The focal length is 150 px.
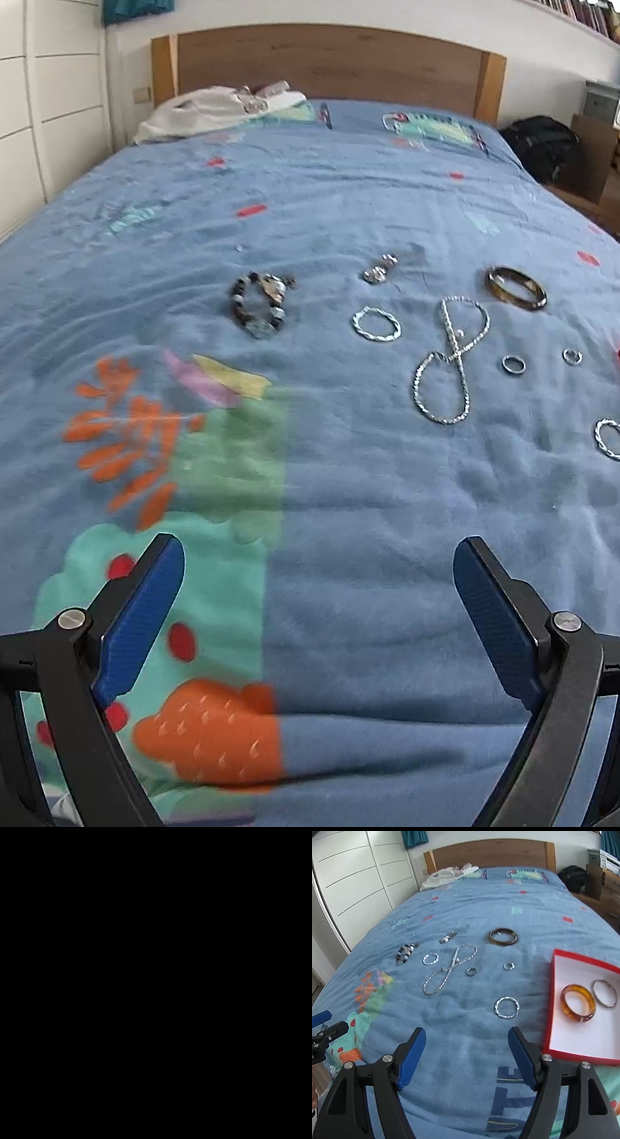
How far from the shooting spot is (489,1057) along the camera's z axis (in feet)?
0.602

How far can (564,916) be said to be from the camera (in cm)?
41.7

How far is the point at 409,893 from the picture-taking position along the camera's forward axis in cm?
153.1

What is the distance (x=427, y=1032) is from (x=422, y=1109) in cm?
13.2

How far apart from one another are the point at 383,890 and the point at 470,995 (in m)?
1.581

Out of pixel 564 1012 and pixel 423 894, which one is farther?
pixel 423 894

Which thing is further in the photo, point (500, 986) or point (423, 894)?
point (423, 894)

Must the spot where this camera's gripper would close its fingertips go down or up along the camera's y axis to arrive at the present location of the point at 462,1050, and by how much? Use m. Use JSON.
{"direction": "down", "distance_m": 0.054}

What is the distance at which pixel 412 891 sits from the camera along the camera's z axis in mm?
1572

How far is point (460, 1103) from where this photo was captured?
0.148 m

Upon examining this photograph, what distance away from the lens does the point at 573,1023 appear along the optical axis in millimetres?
183

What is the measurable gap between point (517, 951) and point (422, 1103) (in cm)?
33.8

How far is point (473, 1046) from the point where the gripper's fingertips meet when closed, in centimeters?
8.6

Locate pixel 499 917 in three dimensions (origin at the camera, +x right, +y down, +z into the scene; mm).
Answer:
(113, -226, 441)

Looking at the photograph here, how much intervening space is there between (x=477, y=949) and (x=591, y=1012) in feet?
0.907

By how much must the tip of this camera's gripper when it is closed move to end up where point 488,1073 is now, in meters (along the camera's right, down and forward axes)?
(0.028, 0.077, 0.042)

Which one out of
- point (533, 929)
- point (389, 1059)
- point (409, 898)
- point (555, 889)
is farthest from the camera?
point (409, 898)

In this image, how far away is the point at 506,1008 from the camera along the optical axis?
0.225 metres

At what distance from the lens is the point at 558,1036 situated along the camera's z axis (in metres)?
0.179

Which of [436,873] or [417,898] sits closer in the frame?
[417,898]

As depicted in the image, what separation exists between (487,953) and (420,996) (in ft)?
0.558

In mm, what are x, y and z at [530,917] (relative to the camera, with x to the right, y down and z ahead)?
(220, -234, 425)

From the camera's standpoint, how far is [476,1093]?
154 millimetres

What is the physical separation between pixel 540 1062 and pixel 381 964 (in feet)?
1.503

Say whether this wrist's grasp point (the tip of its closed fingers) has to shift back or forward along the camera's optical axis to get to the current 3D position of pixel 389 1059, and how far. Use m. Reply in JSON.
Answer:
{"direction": "back", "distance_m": 0.059}

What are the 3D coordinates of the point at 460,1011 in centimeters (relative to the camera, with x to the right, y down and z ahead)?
(-0.9, 4.4, 24.1)

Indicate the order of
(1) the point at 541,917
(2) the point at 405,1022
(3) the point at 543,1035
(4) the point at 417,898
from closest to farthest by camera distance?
(3) the point at 543,1035 → (2) the point at 405,1022 → (1) the point at 541,917 → (4) the point at 417,898
